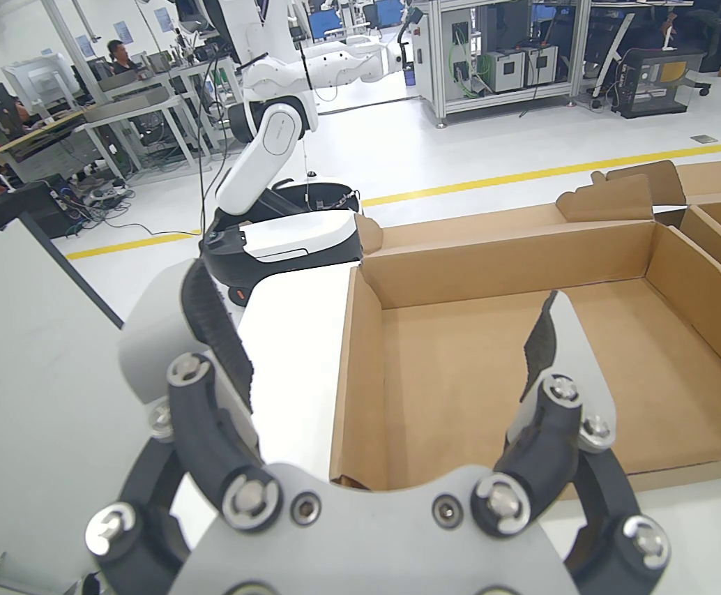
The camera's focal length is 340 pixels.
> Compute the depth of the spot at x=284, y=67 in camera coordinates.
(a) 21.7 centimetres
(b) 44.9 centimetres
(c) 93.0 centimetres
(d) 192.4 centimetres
c
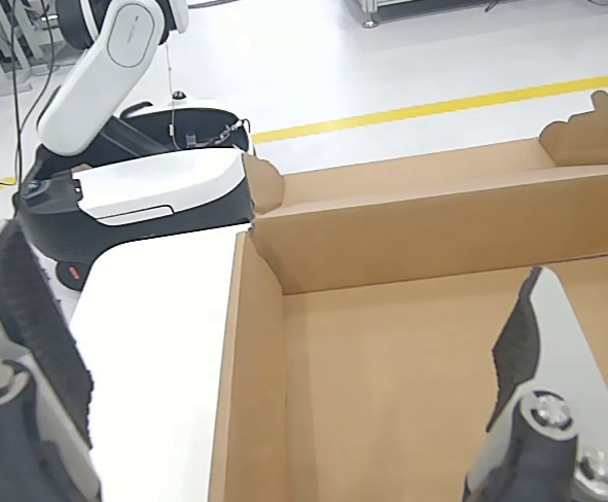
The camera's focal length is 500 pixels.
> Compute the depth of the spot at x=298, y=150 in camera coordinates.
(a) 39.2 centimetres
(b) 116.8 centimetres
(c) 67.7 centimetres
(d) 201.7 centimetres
d
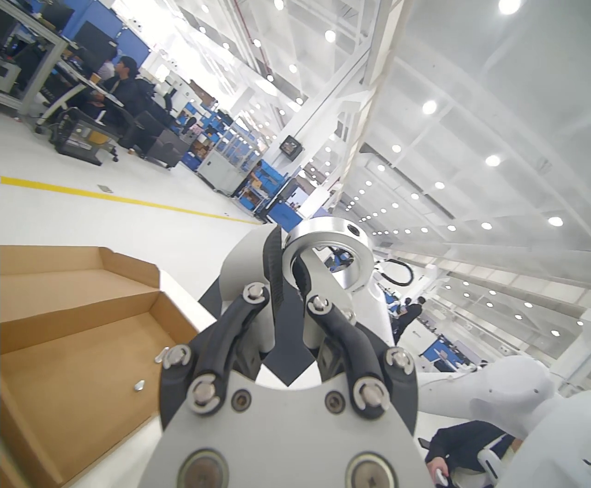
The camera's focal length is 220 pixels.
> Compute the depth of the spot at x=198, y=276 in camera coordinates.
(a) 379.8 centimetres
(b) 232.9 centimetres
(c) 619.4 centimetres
b
